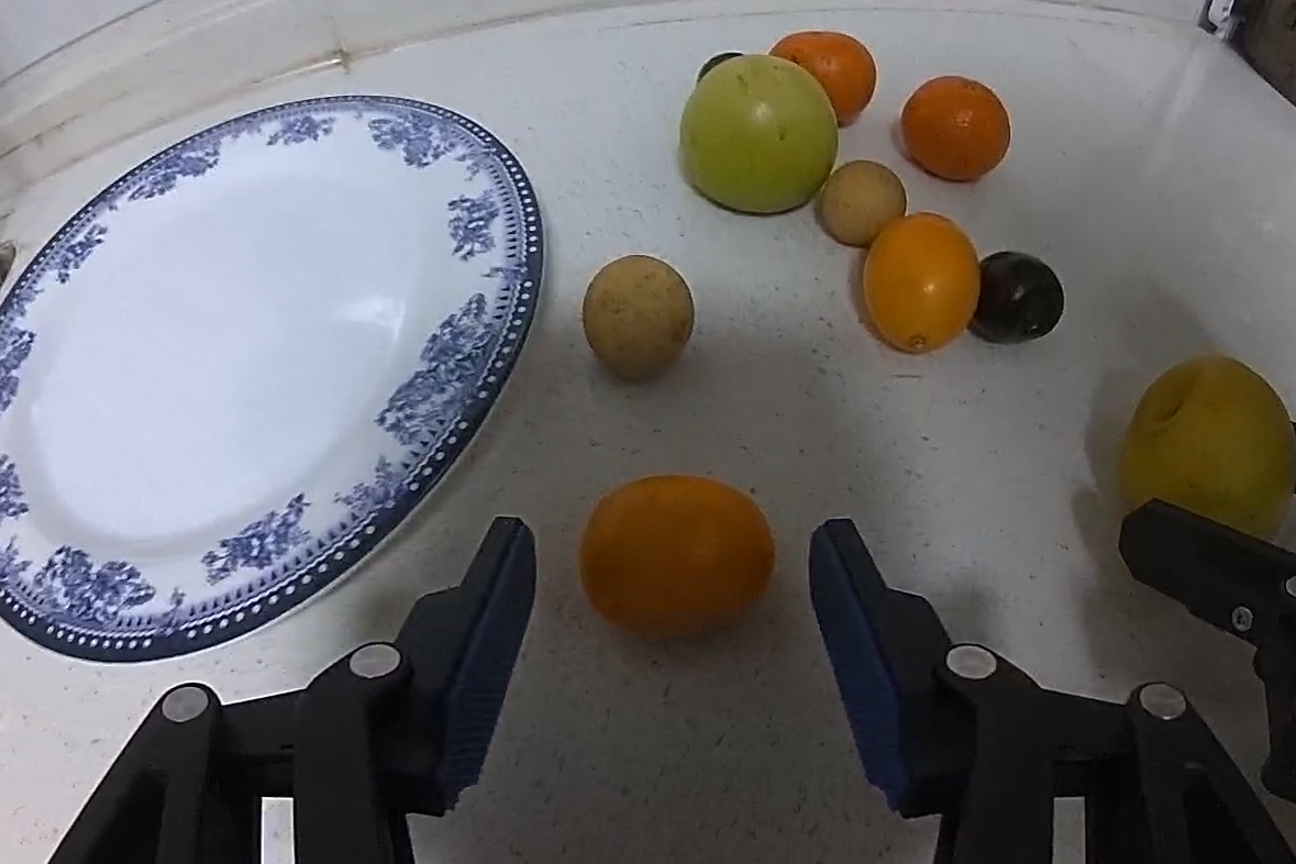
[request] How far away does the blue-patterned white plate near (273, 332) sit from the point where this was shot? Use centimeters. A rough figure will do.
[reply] Depth: 17 cm.
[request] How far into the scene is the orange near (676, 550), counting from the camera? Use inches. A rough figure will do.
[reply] The camera is 4 in from the orange near (676, 550).
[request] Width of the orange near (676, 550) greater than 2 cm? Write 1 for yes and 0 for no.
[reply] 1
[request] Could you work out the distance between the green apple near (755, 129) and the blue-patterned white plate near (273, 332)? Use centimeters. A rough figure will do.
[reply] Close to 15 cm.
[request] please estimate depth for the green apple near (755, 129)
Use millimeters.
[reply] About 183 mm from the camera.
